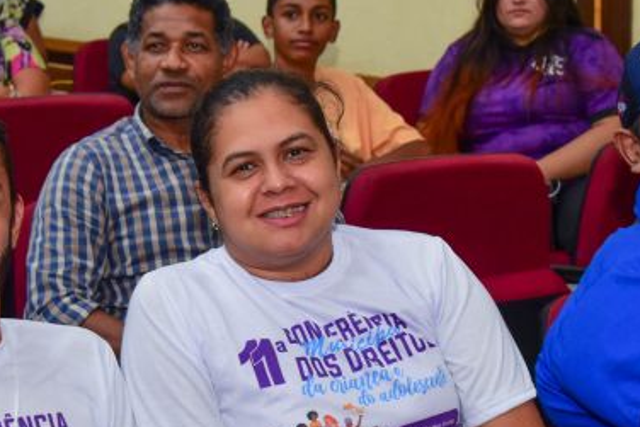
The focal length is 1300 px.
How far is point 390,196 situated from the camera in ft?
7.21

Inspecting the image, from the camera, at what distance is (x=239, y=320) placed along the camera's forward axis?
1.59m

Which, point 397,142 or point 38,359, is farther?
point 397,142

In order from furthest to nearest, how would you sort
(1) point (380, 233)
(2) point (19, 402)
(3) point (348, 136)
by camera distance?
(3) point (348, 136), (1) point (380, 233), (2) point (19, 402)

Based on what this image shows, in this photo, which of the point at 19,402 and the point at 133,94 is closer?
the point at 19,402

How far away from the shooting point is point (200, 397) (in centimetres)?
153

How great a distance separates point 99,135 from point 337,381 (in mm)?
869

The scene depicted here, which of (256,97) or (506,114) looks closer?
(256,97)

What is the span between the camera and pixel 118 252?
2.18m

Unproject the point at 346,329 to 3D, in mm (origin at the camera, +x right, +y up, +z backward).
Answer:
(33, -144, -1621)

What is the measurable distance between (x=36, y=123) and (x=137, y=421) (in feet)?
5.09

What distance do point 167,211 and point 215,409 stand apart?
0.71 metres

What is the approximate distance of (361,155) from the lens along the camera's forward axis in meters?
3.57

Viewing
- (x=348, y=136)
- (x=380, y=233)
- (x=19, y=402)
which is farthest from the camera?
(x=348, y=136)

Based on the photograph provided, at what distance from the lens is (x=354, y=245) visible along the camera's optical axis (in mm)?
1722

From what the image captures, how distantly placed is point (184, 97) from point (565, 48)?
1.68 metres

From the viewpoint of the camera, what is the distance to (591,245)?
2.68 meters

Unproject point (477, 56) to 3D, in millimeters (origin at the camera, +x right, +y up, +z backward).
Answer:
(444, 441, -3743)

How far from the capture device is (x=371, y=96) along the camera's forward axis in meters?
3.73

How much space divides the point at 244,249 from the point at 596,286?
1.57 feet

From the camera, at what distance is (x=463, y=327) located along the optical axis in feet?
5.43

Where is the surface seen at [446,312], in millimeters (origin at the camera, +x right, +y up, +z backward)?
(162, -126, -1667)

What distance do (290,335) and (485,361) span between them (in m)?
0.25
